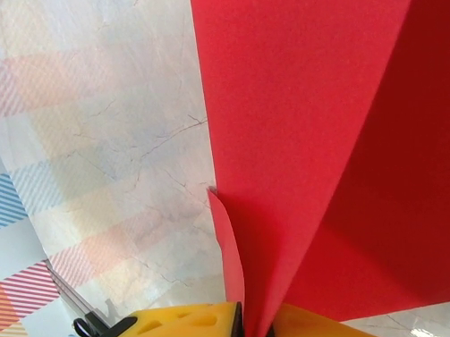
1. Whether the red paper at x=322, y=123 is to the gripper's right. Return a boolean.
true
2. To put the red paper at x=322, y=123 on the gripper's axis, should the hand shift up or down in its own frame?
up
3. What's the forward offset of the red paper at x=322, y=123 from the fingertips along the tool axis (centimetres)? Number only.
2.5
